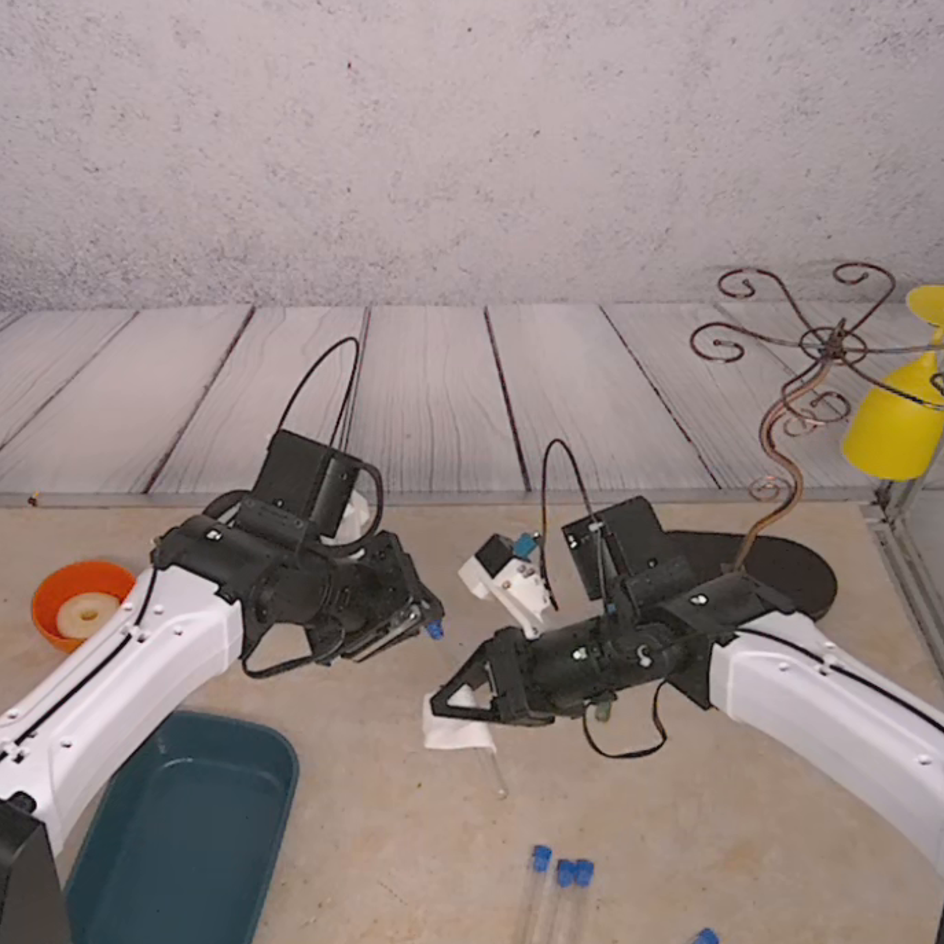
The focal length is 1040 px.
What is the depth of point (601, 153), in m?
0.96
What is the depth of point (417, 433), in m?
1.21
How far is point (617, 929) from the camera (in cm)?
90.3
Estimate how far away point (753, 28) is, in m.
0.88
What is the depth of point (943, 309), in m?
0.93
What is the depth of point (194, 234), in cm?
101.9
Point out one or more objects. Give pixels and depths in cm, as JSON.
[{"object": "teal plastic tray", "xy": [176, 864], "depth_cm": 94.0}, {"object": "black metal cup stand", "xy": [829, 356], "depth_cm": 92.0}, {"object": "yellow plastic goblet", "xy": [893, 429], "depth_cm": 98.8}]
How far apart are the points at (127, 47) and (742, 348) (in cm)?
59.1
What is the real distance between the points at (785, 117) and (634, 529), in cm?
48.8
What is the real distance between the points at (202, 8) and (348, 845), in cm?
73.4
